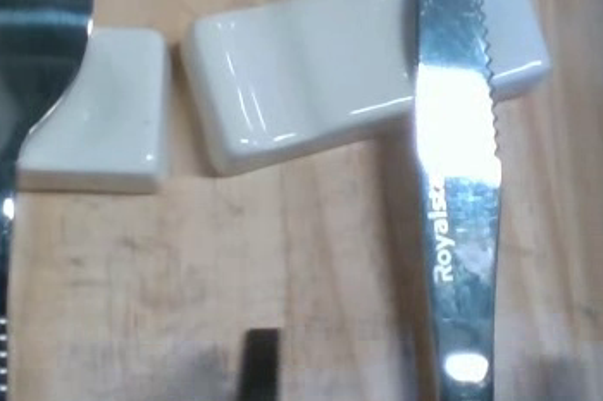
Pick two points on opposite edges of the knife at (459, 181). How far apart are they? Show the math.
Real size ~ 1.7 cm
Edges: (420, 185), (499, 178)
Size in pixels = sqrt((499 - 420)**2 + (185 - 178)**2) = 79 px
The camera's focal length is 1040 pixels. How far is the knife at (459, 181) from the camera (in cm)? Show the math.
Depth = focal length * real size / size in pixels = 1040 * 1.7 / 79 = 22.4 cm
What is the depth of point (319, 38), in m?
0.222
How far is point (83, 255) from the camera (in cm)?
22.2
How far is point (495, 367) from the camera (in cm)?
22.7
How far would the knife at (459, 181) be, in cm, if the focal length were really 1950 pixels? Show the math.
Depth = focal length * real size / size in pixels = 1950 * 1.7 / 79 = 42.0 cm
